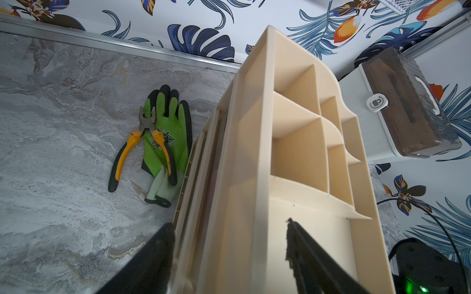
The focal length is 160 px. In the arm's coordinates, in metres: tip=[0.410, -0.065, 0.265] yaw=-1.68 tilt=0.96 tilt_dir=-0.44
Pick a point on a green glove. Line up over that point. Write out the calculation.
Green glove: pixel (172, 113)
Going straight down, the gripper lands at: (232, 232)
Gap right in the image ≈ -0.033 m
Gap up in the image ≈ 0.202 m
Image right, in the arm's axes = (cos(yaw), sin(yaw)) = (cos(-1.68), sin(-1.68)) = (-0.109, -0.994)
Image up, in the arm's axes = (-sin(yaw), cos(yaw)) = (0.994, -0.109)
Move = gap right × image right + gap up × image up = -0.033 × (-0.109, -0.994) + 0.202 × (0.994, -0.109) = (0.204, 0.011) m
Target = tip + move = (0.410, -0.065) + (0.204, 0.011) = (0.614, -0.054) m
Distance to move = √(0.204² + 0.011²) = 0.204 m
Lined up to begin with (within 0.02 m)? 0.204 ≥ 0.02, so no
